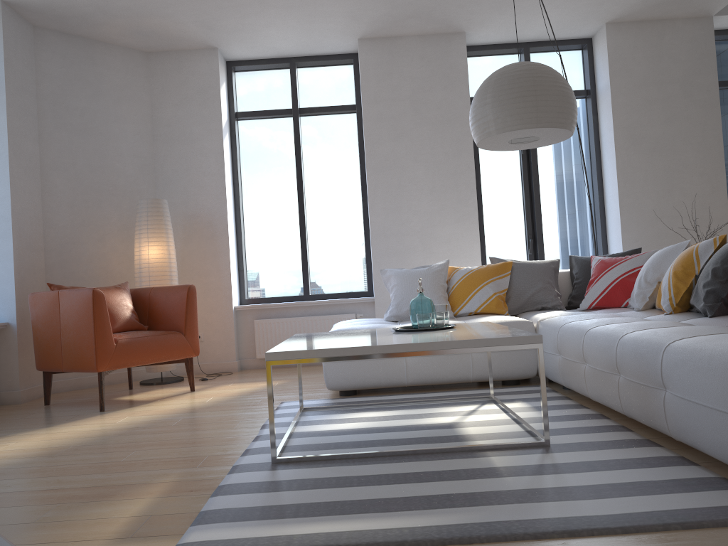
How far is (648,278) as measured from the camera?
12.3ft

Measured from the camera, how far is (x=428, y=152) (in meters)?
5.81

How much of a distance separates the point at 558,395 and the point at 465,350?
1.30 meters

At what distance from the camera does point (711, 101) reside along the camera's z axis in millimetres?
5824

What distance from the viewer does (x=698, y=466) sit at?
2099 mm

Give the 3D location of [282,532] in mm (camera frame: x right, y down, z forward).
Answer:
(-224, 713, 1735)

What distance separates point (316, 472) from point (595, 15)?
5.06 m

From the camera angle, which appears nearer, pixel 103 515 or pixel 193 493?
pixel 103 515

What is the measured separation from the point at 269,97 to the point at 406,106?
1432 millimetres

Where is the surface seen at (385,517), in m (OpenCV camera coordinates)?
(0.06, 0.70, 1.79)

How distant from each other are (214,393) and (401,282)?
157 centimetres

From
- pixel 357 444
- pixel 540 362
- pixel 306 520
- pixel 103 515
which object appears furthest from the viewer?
pixel 357 444

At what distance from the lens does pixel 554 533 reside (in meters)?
1.62

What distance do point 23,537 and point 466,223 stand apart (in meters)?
4.56

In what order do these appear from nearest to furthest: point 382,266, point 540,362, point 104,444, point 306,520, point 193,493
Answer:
point 306,520
point 193,493
point 540,362
point 104,444
point 382,266

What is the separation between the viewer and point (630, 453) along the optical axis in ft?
7.48

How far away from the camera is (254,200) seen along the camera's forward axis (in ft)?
20.6

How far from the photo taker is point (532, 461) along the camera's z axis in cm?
226

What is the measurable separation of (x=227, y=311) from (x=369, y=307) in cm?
131

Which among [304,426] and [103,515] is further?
[304,426]

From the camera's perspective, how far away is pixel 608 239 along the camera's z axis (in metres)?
6.11

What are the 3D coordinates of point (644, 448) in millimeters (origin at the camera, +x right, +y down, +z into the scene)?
(1037, 651, 2331)

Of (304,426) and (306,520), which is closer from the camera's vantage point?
(306,520)
